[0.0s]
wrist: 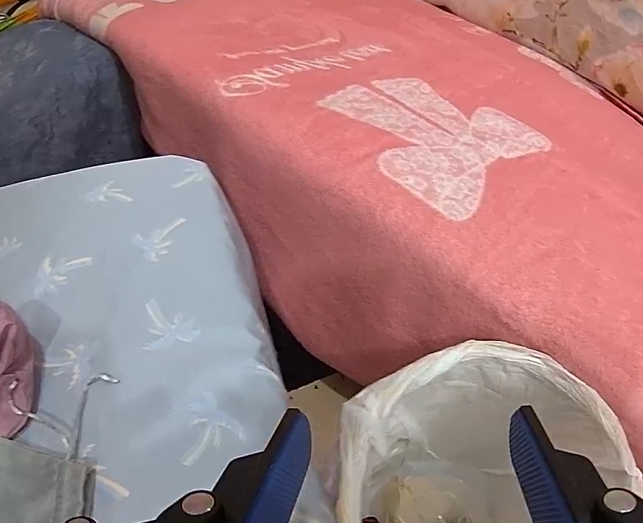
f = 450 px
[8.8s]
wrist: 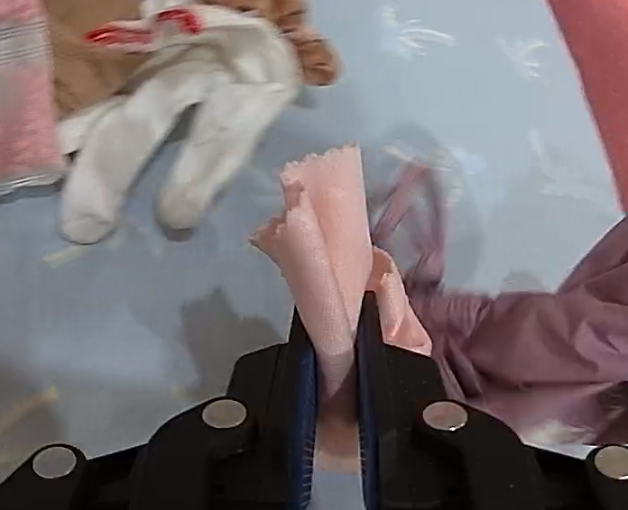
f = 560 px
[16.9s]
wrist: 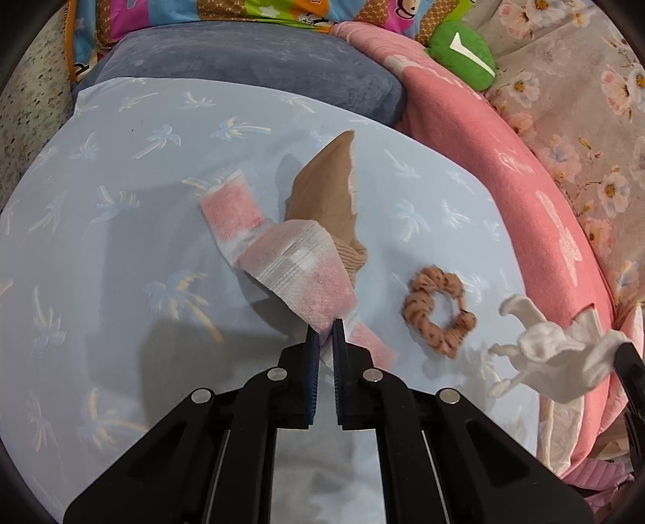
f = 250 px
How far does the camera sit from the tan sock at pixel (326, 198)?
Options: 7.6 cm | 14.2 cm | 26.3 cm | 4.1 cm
14.2 cm
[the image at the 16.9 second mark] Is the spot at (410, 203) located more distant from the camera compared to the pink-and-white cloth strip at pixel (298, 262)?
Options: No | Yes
Yes
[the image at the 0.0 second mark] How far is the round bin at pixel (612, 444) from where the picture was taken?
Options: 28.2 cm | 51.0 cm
28.2 cm
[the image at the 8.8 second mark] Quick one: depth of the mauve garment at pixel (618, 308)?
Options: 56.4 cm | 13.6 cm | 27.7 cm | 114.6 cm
13.6 cm
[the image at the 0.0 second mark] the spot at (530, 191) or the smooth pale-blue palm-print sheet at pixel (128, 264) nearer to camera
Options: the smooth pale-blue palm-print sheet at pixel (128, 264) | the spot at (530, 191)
the smooth pale-blue palm-print sheet at pixel (128, 264)
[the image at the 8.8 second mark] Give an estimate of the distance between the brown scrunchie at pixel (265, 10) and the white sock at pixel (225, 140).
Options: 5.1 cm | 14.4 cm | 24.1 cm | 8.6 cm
5.1 cm
